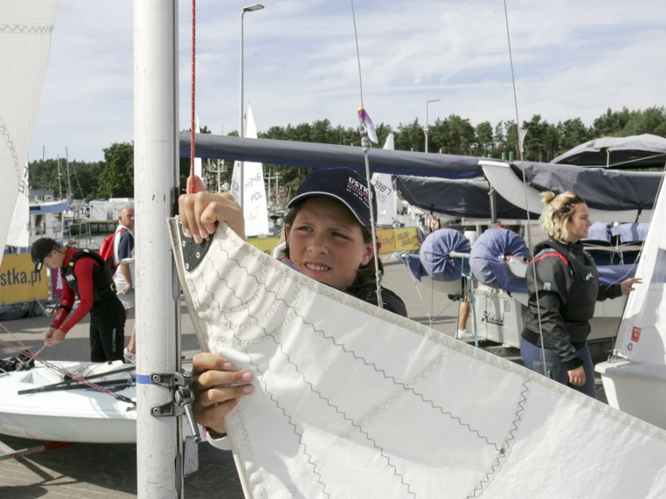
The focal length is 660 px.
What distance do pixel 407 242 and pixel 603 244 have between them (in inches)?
587

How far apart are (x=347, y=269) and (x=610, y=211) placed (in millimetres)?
7294

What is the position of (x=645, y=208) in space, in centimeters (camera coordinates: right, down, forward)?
(399, -52, 843)

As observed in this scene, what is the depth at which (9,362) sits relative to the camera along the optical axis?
571cm

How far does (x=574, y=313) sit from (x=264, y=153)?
3.59 metres

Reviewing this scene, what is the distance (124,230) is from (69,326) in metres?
2.39

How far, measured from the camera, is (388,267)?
22.4 metres

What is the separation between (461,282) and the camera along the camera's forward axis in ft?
27.4

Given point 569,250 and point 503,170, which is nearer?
point 569,250

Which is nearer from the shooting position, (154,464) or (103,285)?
(154,464)

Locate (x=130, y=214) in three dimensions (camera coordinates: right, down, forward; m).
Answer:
(-2.62, -0.45, 8.62)

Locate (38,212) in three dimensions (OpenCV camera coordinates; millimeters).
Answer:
(-8880, -1127, 20117)

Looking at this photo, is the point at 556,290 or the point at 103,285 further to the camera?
the point at 103,285

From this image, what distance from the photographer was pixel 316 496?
1.21 metres

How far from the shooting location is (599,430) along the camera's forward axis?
113cm

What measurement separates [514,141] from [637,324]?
1.98 meters

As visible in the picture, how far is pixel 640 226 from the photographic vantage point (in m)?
9.51

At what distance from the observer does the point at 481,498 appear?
1.16 meters

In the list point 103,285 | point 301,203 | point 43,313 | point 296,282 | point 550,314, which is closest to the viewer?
point 296,282

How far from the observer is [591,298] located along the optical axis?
4204mm

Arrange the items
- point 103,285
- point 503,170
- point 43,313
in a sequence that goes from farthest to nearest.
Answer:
1. point 43,313
2. point 503,170
3. point 103,285

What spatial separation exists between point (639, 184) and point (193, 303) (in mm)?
8175

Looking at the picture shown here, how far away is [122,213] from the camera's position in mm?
8405
